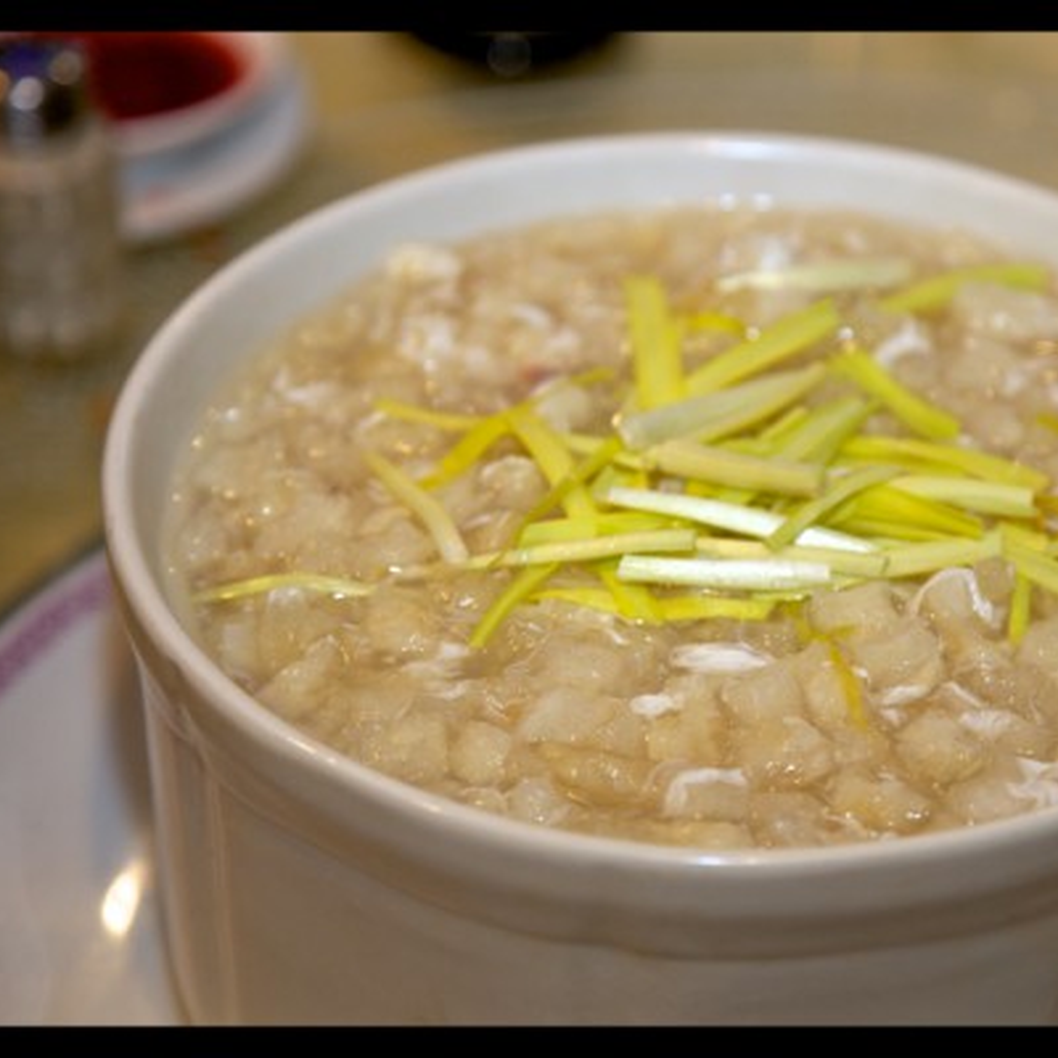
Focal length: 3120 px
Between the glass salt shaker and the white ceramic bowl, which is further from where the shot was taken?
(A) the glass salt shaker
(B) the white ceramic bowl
A
